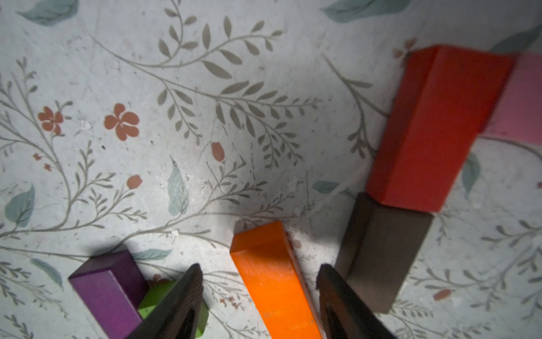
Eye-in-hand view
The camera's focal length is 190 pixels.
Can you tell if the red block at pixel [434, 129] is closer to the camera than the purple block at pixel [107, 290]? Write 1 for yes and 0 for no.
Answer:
1
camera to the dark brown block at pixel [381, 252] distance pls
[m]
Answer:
0.093 m
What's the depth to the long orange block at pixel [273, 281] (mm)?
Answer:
101 mm
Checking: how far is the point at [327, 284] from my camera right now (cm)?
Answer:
8.7 cm
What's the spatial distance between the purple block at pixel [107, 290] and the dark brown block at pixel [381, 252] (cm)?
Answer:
14.8 cm
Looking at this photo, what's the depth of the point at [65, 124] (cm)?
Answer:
9.4 cm
